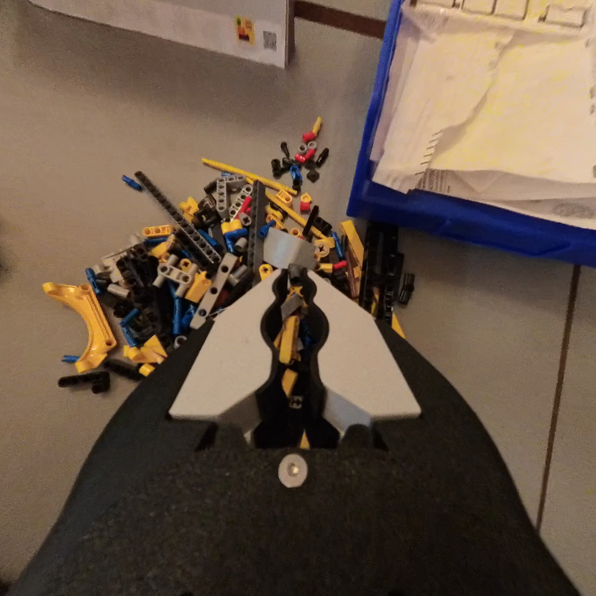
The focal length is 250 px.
From this vantage point, how far off is the surface at (318,187)? -> Approximately 214mm.
please estimate depth for the surface at (45,101) -> The surface at (45,101) sits about 225mm away.
Estimate the real-world distance between the surface at (45,101) and the surface at (341,317). -> About 331mm, straight-line.
Distance between the surface at (318,187) and the surface at (468,34) please -> Straight line: 139mm.
What distance separates the surface at (69,458) from the surface at (259,172)? -> Looks like 262mm.
Work out how much farther the surface at (259,172) lies from the camera than the surface at (341,317) does. -> The surface at (259,172) is 119mm farther back.
Estimate how far from the lens the surface at (69,458) is. -> The camera is 180mm from the surface at (69,458).
